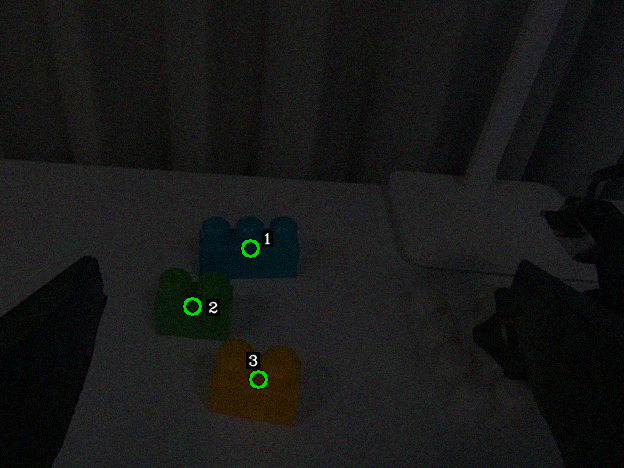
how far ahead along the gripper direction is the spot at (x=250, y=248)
298 millimetres
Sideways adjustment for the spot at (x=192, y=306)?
Left by 61 millimetres
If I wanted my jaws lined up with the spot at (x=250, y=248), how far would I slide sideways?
Left by 14 millimetres
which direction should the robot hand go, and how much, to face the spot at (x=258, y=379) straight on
Left by 8 millimetres; down by 231 millimetres
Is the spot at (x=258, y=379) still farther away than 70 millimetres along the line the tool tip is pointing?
Yes
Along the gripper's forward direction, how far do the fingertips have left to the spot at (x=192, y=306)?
222 millimetres
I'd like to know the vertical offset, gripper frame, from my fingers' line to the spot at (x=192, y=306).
Down by 224 millimetres
